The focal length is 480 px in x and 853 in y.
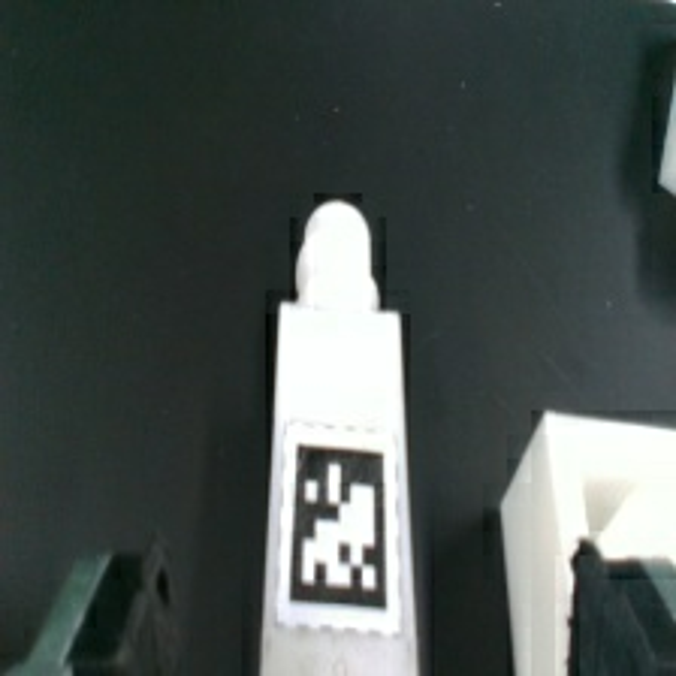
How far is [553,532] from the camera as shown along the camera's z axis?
105 mm

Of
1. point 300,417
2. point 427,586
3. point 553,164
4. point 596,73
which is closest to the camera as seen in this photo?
point 300,417

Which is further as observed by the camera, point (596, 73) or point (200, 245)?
point (596, 73)

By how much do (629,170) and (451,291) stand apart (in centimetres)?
8.4

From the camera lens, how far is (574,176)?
0.183 meters

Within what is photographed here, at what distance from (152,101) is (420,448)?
0.397 feet

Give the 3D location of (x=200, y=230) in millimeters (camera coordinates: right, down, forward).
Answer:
(-47, -19, 159)

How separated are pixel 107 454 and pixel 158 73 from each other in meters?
0.090

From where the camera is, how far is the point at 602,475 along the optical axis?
0.110m

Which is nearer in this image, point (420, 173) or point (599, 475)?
point (599, 475)

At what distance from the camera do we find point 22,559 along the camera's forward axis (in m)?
0.121

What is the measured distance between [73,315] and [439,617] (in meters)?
0.117

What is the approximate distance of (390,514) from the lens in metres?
0.101

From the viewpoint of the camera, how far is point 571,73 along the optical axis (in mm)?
203

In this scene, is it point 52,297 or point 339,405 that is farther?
point 52,297

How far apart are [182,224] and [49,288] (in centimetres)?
4.1

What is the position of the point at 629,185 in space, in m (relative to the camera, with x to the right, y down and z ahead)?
(0.110, -0.032, 0.184)

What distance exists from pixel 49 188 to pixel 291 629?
4.96 inches

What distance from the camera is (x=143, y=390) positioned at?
5.45 inches

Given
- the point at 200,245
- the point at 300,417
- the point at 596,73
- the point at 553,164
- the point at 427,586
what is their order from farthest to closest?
the point at 596,73
the point at 553,164
the point at 200,245
the point at 427,586
the point at 300,417

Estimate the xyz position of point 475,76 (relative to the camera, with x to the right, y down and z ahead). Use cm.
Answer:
(5.4, -5.9, 19.7)

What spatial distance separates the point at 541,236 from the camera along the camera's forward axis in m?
0.171

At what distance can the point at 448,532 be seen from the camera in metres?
0.132
